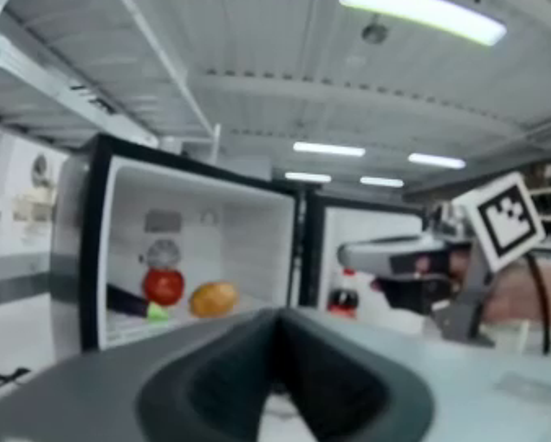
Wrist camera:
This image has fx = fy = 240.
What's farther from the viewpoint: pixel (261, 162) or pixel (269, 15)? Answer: pixel (261, 162)
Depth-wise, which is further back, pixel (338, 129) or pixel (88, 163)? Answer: pixel (338, 129)
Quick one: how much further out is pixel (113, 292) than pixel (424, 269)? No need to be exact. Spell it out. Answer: eighteen centimetres
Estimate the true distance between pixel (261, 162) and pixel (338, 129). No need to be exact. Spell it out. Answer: two hundred eight centimetres
